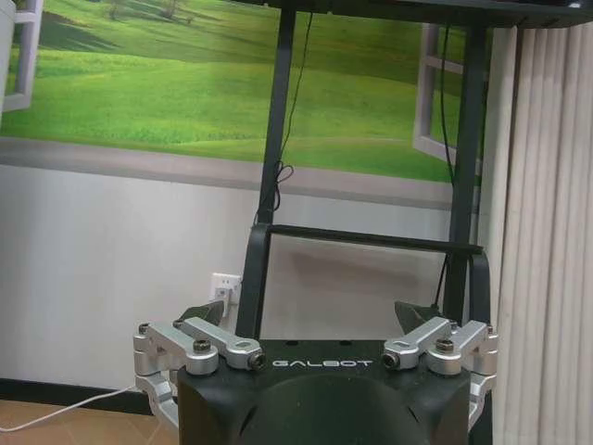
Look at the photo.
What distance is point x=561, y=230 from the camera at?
Looks like 95.1 cm.
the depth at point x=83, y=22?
Looks like 110.6 cm.
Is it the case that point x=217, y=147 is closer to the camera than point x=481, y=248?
no
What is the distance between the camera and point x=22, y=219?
Point x=22, y=219 sits about 108.8 cm away.
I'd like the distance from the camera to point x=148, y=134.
The depth is 109.8 cm.
